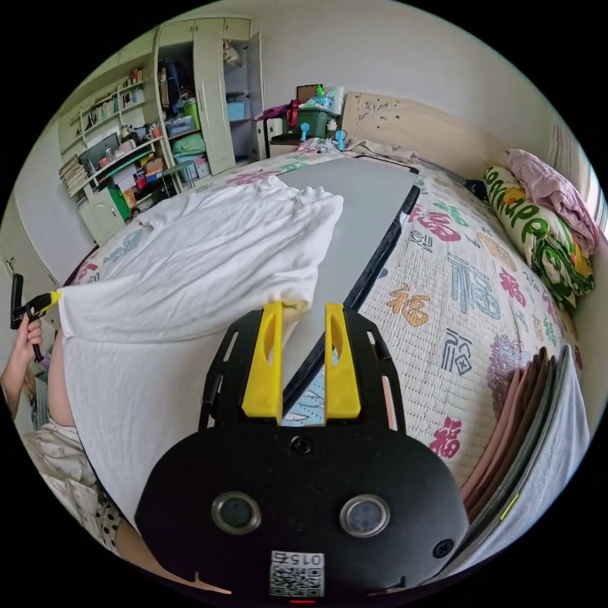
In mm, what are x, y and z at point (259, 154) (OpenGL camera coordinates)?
(-552, 1903, -1672)

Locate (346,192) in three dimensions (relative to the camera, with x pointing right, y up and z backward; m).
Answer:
(0.122, 0.348, -0.458)

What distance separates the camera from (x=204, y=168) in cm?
177.6

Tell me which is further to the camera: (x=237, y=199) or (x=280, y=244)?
(x=237, y=199)

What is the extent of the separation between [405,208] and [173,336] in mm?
608

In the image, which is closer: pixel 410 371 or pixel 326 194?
pixel 410 371

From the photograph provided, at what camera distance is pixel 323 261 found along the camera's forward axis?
27.2cm

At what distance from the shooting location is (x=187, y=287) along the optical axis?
0.25m

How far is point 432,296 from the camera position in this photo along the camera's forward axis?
0.25 metres

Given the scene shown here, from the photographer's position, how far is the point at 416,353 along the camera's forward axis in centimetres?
20.4

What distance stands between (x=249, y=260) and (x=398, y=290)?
0.24 metres

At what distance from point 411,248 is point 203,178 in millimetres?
2756

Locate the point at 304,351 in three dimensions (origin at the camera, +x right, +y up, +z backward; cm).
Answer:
(-0.1, -4.5, -19.3)

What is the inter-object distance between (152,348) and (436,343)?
396 mm

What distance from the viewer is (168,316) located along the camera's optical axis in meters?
0.22

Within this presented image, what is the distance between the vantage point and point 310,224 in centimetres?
32.6

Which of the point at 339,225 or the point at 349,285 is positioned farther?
the point at 339,225

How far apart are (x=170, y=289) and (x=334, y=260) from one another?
27.9 cm

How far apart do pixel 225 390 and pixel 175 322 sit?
0.703 ft

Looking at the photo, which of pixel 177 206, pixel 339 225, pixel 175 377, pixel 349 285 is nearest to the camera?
pixel 175 377

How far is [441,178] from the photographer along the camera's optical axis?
2.805 feet

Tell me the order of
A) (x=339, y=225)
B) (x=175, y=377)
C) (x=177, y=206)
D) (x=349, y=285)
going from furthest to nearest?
(x=177, y=206) > (x=339, y=225) > (x=349, y=285) > (x=175, y=377)

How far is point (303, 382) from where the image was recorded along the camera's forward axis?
185 mm
